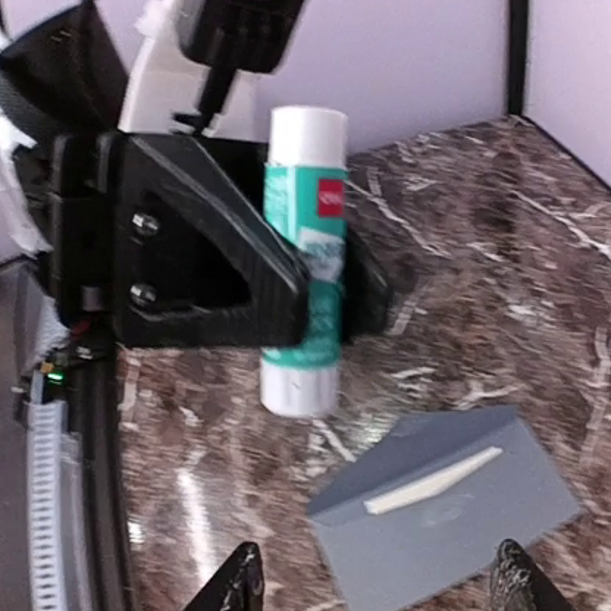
the envelope at (416, 514) lateral position vs fingertips (centimetres; count left as positive): -3
gripper line to the glue stick, vertical (wrist cam) (centimetres; count up as positive): 7
forward gripper travel left to the glue stick (centimetres): 5
measured depth of the small white cap at (309, 135) (centimetres): 11
tool tip to the envelope at (416, 514) along axis (centimetres): 23
fingertip line-up move for the small white cap at (309, 135) (centimetres; use signs: + is left and up): 2, 8
